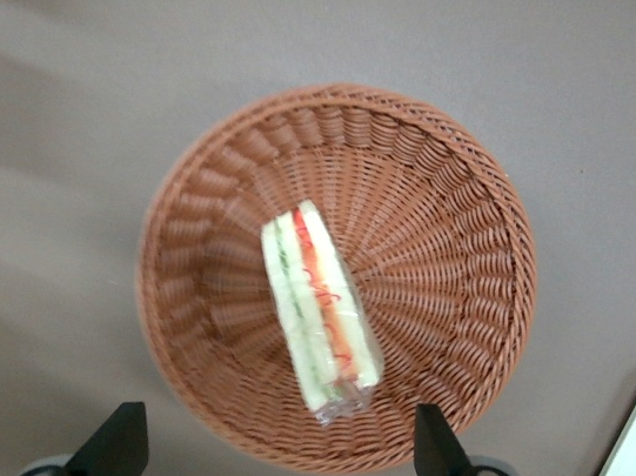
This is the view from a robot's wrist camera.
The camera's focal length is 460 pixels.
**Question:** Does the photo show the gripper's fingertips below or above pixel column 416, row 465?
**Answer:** In the photo, the gripper's fingertips are above pixel column 416, row 465.

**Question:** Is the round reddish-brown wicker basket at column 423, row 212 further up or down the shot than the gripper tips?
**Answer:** In the shot, the round reddish-brown wicker basket at column 423, row 212 appears further up.

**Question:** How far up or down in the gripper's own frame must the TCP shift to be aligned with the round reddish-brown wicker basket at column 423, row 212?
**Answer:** Go 6.0 cm up.

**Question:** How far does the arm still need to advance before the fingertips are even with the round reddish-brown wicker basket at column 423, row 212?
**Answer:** Something like 21.2 cm.

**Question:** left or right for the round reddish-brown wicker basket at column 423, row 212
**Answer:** The answer is right.

